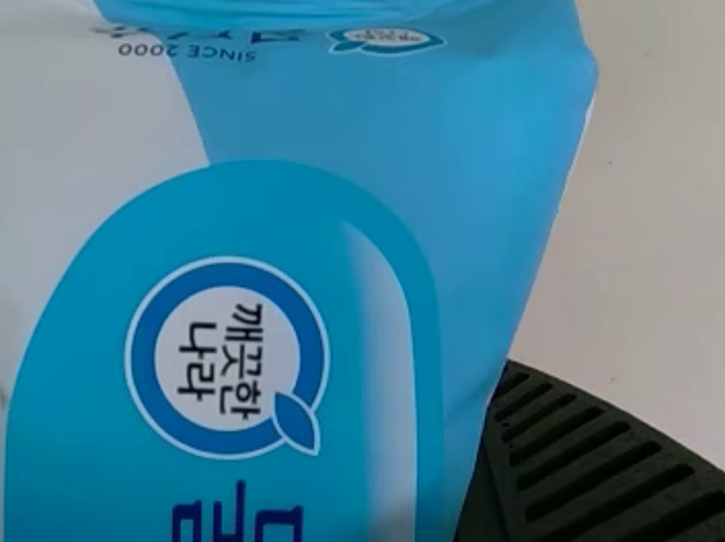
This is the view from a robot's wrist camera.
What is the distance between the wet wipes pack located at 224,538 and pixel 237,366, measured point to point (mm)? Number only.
18
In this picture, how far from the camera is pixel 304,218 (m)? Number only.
0.082
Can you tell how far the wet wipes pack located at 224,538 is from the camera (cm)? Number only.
8.3
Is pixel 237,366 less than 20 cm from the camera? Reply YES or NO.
YES.
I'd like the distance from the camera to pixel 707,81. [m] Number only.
0.170
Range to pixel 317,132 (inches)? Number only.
3.2
